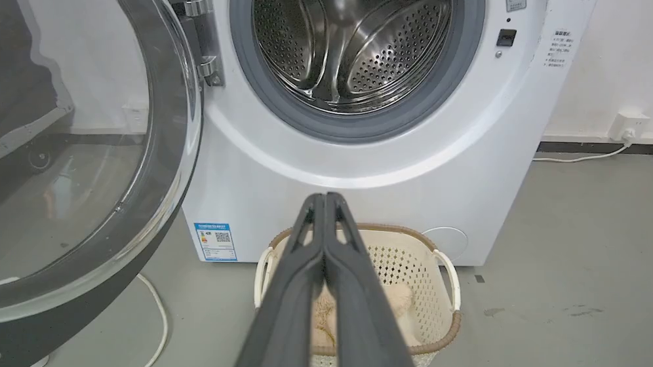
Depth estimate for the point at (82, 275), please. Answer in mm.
254 millimetres.

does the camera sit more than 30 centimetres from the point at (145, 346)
Yep.

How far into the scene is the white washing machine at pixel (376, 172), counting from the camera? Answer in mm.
556 millimetres.

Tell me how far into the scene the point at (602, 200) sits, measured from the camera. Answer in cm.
89.8 centimetres.

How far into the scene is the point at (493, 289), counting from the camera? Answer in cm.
66.5 centimetres.

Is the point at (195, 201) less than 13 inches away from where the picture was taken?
Nope.

